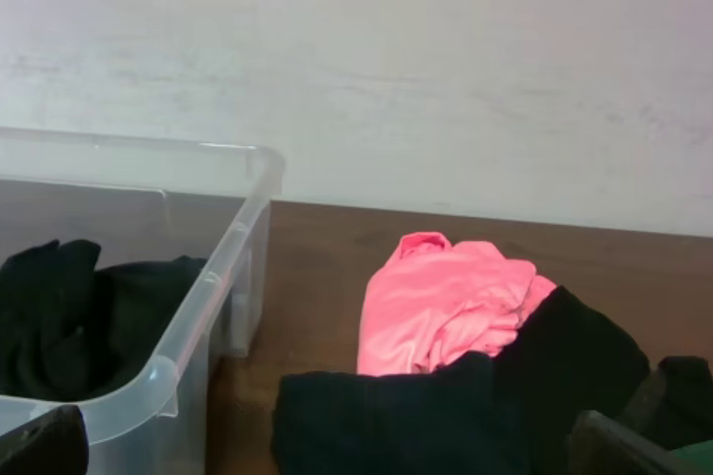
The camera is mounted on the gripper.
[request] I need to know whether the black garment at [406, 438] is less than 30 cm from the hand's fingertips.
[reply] yes
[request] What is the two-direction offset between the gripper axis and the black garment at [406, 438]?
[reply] 4.1 cm to the right, 11.3 cm down
